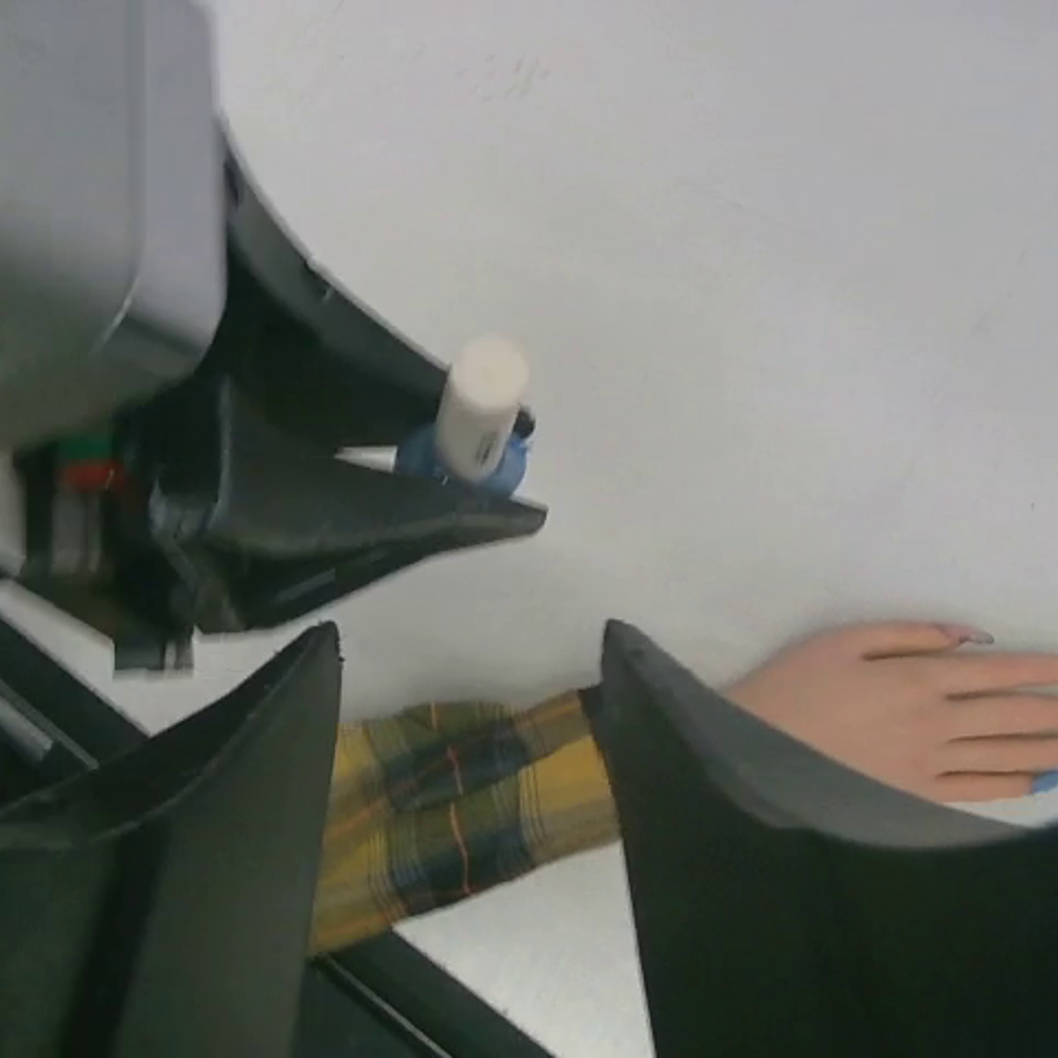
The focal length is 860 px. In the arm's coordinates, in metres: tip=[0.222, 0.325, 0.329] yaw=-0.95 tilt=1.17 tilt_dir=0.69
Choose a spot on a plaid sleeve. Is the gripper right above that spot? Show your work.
Plaid sleeve: at (459, 794)
Going straight down, the gripper lands at: (581, 732)
Gap right in the image ≈ -0.060 m
Gap up in the image ≈ -0.027 m
Image right, in the arm's axes = (cos(yaw), sin(yaw)) = (cos(-0.95), sin(-0.95)) = (0.582, -0.813)
Image up, in the arm's axes = (-sin(yaw), cos(yaw)) = (0.813, 0.582)
Move = gap right * image right + gap up * image up = -0.060 * (0.582, -0.813) + (-0.027) * (0.813, 0.582) = (-0.057, 0.033) m
Goal = tip + move = (0.222, 0.325) + (-0.057, 0.033) = (0.165, 0.358) m
Length of the move = sqrt((-0.057)^2 + 0.033^2) = 0.066 m
Lined up (within 0.02 m)? 0.066 >= 0.02, so no
